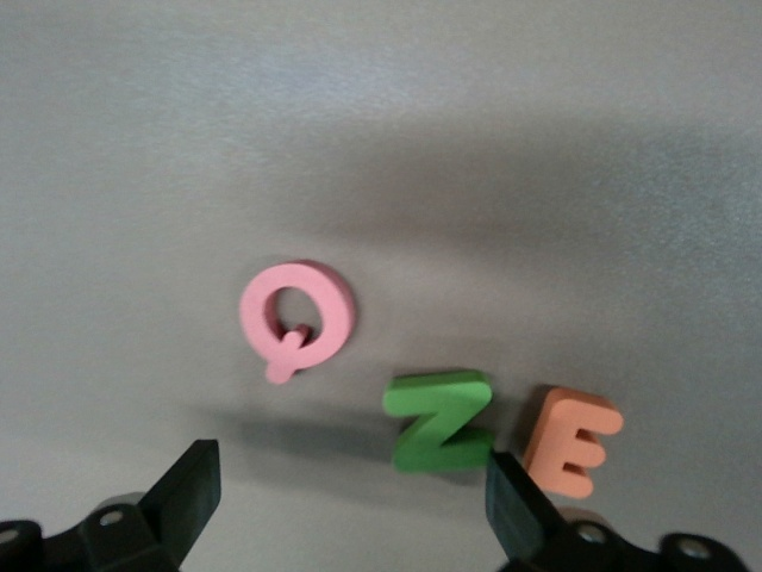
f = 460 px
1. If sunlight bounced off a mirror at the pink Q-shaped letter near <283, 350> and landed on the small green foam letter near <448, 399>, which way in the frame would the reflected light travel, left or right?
right
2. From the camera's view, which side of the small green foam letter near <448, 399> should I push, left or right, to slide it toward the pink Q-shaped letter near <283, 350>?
right
